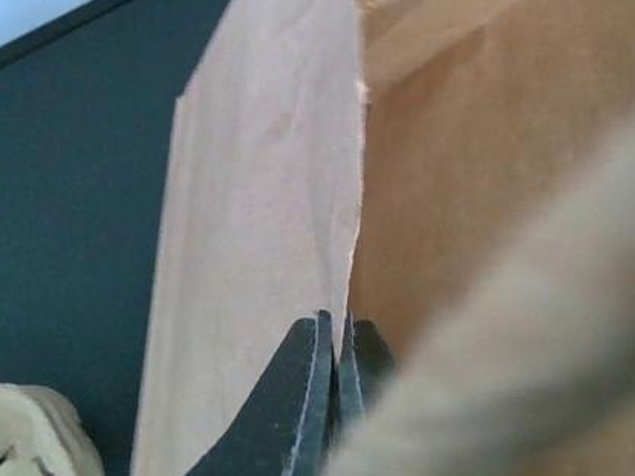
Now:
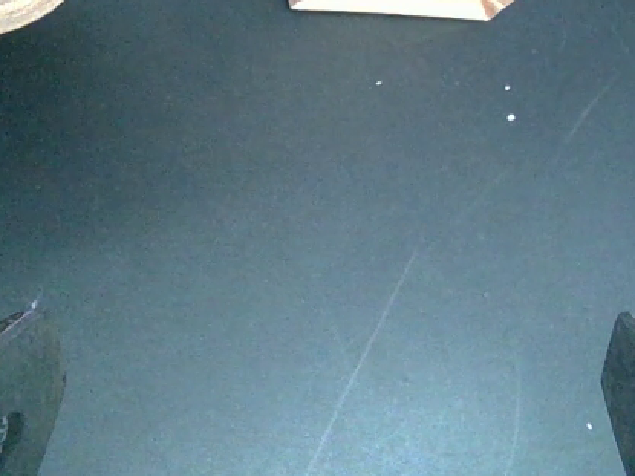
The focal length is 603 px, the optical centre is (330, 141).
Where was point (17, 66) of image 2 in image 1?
out of view
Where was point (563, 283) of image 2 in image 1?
out of view
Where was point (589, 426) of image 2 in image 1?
out of view
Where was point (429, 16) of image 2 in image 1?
hidden
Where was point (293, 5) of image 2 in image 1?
hidden
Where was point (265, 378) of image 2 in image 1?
out of view
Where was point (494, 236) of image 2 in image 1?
out of view
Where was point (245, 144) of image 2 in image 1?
out of view
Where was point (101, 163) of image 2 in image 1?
out of view
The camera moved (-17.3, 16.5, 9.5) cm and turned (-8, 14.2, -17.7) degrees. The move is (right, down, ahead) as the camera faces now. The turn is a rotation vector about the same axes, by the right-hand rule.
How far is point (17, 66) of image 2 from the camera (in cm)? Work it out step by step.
Match in image 1: out of view, so can't triangulate
Estimated depth ≈ 25.4 cm
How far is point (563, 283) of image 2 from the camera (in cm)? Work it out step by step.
Match in image 1: out of view, so can't triangulate
Estimated depth ≈ 31.5 cm
